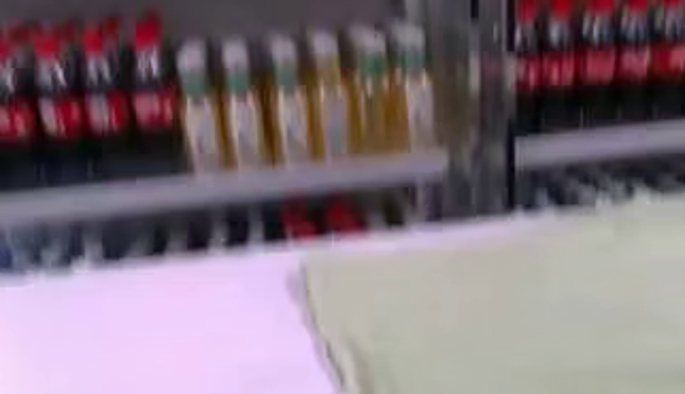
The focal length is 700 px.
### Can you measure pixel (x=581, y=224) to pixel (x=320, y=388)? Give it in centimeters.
26

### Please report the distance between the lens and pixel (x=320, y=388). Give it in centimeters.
37

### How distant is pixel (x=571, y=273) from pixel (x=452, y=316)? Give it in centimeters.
9

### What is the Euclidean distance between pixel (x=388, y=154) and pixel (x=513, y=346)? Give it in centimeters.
58

